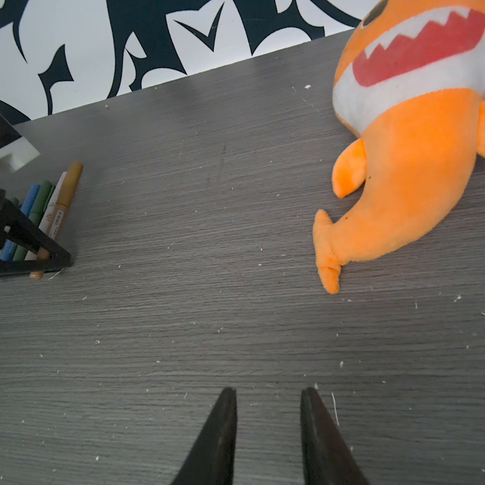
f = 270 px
<question>How far to go forward till I'm level with the brown pen?</question>
<answer>~12.7 inches</answer>
<question>Compute the lateral displacement of the orange shark plush toy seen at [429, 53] from the center of the fingertips.</question>
<answer>4.1 inches to the right</answer>
<question>How much approach distance remains between the fingertips and the orange shark plush toy?</question>
<answer>~5.7 inches</answer>
<question>Where does the orange shark plush toy lie vertically with respect to the gripper's line of approach, according to the wrist camera?</question>
<answer>4.4 inches up</answer>
<question>How far sideways must you move the gripper to be aligned with the brown pen?</question>
<answer>10.6 inches to the left</answer>
